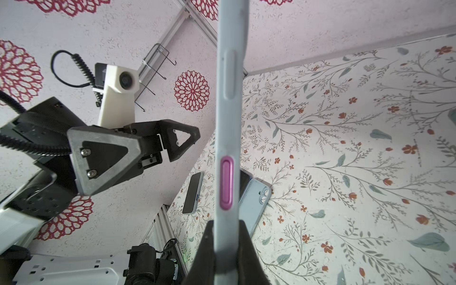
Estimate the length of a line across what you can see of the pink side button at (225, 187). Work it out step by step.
Physical size ~ 2.1 cm
Edge pixels: (225, 210), (227, 155)
Size in the image = sqrt((227 - 225)**2 + (210 - 155)**2) = 55 px
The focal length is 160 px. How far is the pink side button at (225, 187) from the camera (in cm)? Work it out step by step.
Depth = focal length * physical size / size in the image = 160 * 2.1 / 55 = 6.1 cm
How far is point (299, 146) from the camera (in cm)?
39.9
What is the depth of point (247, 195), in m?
0.44
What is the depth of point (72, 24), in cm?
50.5
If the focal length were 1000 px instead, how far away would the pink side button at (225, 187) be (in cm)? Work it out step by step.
Depth = focal length * physical size / size in the image = 1000 * 2.1 / 55 = 38.2 cm
